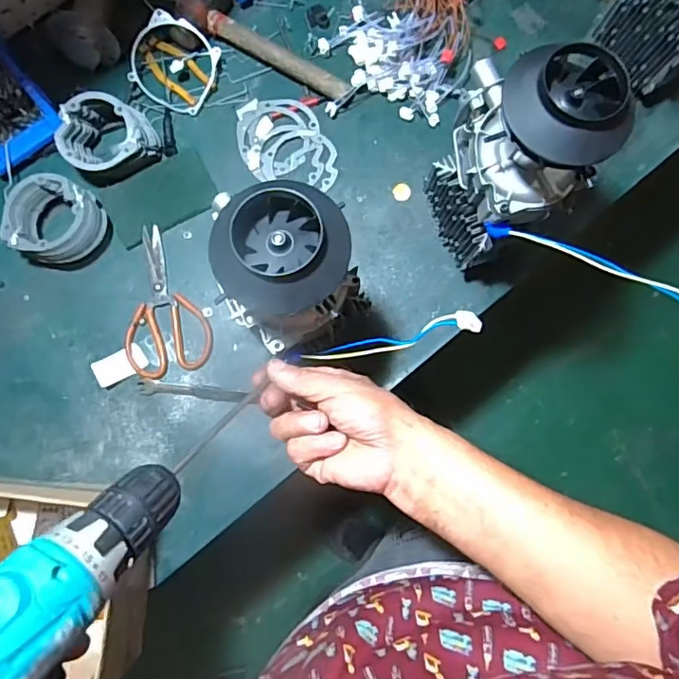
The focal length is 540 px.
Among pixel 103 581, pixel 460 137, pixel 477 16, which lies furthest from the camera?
pixel 477 16

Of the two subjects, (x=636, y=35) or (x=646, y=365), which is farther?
(x=646, y=365)

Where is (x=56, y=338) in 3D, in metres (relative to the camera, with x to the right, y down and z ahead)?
(-0.374, -0.005, 0.728)

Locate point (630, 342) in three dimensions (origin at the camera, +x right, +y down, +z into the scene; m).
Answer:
(0.725, 0.001, 1.345)

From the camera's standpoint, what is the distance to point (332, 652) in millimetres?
356

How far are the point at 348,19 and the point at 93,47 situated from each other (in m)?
0.36

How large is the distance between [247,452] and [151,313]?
0.22 metres

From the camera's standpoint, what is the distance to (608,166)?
72.5 cm

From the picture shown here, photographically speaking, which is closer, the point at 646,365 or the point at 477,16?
the point at 477,16

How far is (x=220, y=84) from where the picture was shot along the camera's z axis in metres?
0.74

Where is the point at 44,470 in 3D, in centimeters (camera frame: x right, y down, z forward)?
(-36.9, 15.9, 70.9)

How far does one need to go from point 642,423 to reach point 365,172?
107.4 cm

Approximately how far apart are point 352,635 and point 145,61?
76.0 centimetres

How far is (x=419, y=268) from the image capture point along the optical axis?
721mm

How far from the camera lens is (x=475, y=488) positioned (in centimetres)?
39.6

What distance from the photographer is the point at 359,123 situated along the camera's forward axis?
0.74 meters

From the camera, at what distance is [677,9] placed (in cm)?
56.6

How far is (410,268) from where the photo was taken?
0.72 m

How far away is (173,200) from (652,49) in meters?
0.65

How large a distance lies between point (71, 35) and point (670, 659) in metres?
0.89

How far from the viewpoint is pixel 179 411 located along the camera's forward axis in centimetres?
71.4

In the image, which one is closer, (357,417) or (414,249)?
(357,417)

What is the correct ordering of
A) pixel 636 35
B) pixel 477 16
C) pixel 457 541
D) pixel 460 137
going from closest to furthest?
1. pixel 457 541
2. pixel 460 137
3. pixel 636 35
4. pixel 477 16
